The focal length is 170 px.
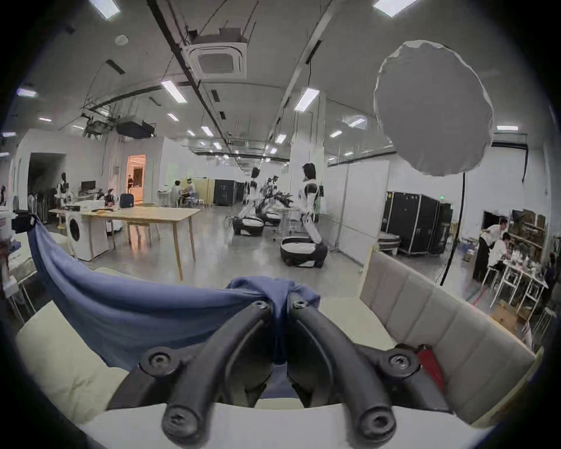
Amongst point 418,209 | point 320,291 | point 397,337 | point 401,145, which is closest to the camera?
point 397,337

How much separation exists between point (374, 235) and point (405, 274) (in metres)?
1.862

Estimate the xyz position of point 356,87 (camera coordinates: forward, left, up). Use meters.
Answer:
(3.836, -2.487, 4.496)

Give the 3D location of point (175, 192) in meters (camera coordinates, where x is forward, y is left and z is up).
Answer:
(5.455, 4.003, 1.224)

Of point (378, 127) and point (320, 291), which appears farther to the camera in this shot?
point (378, 127)

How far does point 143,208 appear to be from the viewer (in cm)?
186.2

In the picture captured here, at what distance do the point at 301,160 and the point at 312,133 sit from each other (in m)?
1.129

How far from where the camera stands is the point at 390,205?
142.79 inches

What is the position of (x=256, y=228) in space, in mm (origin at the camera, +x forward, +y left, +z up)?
(3660, 537, -80)

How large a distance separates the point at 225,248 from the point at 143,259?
1429 millimetres

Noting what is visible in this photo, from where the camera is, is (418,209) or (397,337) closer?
(397,337)

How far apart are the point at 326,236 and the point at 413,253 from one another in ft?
7.065

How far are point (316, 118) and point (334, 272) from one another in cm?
544.5

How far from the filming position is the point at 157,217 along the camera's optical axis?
1462 millimetres

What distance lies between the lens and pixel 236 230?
3.631m

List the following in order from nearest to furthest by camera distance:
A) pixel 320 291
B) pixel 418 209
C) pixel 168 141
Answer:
pixel 320 291
pixel 418 209
pixel 168 141

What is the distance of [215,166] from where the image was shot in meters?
7.148

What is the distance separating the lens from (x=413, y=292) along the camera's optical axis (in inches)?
21.57

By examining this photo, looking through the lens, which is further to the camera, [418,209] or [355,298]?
[418,209]

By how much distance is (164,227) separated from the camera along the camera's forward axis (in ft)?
11.909

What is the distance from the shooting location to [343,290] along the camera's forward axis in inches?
72.14

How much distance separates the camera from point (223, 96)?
515.6 cm

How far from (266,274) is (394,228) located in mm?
3314
